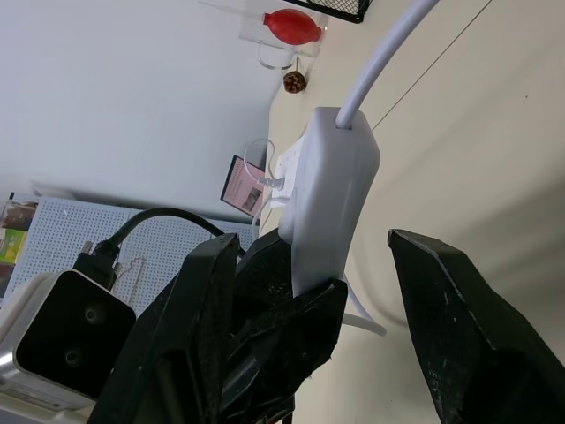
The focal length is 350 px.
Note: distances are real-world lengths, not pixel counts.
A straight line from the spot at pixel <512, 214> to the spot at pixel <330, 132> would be 5 inches long.
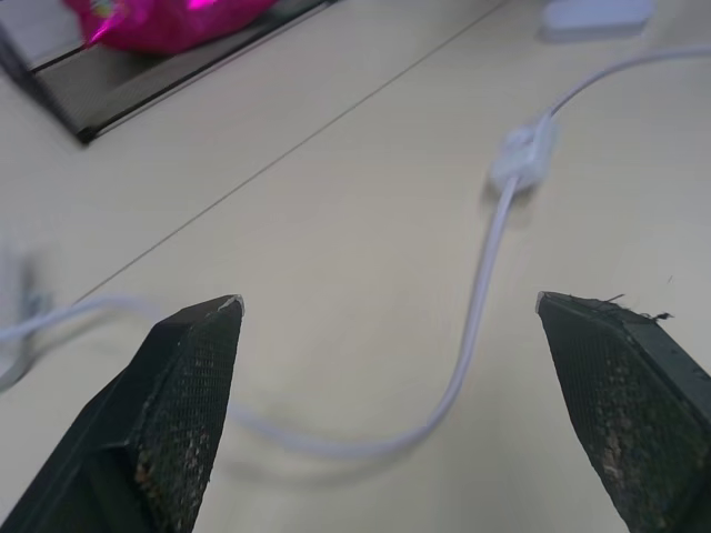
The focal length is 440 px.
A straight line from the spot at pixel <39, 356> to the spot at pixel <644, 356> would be 10 inches long.
